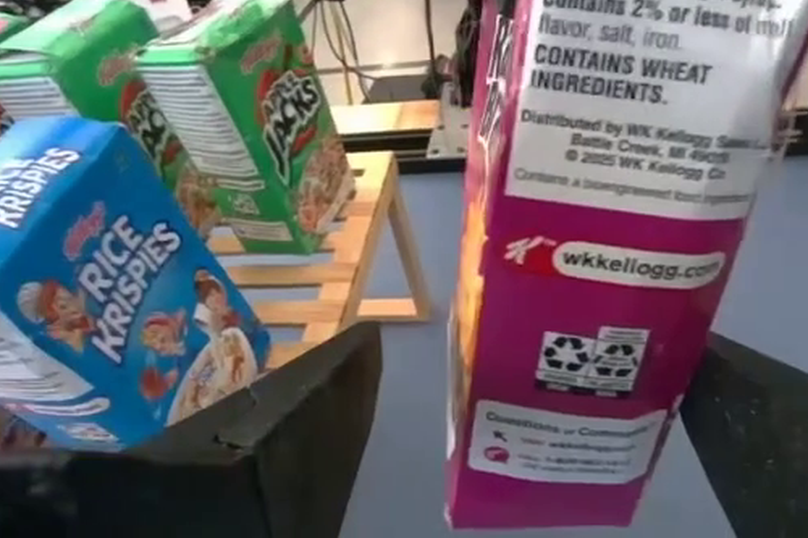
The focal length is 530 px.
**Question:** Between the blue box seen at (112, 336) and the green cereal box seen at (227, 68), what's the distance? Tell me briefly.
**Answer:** Approximately 12.1 centimeters.

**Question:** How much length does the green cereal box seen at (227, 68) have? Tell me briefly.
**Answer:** Estimated 12.3 centimeters.

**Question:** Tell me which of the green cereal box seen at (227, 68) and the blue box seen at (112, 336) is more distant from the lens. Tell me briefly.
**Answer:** That's the green cereal box.

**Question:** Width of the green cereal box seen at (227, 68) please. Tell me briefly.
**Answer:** It measures about 7.7 centimeters.

